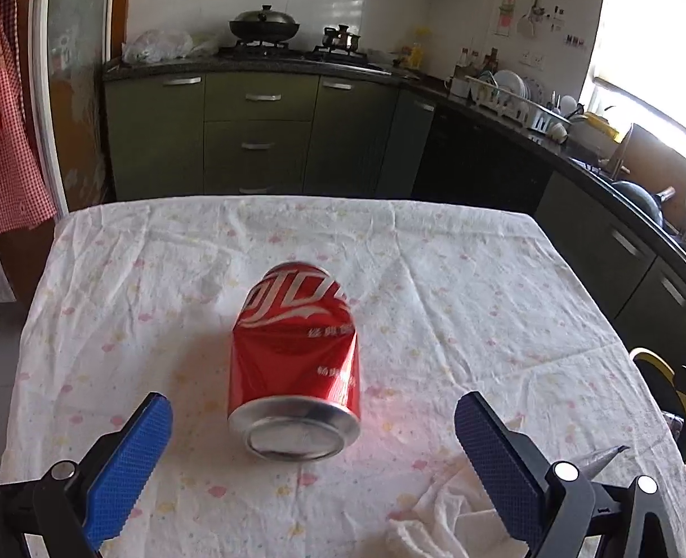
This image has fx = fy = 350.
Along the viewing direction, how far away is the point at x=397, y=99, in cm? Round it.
It's 145 cm away.

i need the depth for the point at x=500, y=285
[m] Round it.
About 0.36 m from the camera.

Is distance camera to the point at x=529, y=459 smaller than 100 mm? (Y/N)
Y

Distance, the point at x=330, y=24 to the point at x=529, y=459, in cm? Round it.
Around 208 cm, point to point.

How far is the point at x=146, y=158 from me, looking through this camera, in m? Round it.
1.20 m from the camera.

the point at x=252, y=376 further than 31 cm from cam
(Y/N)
N

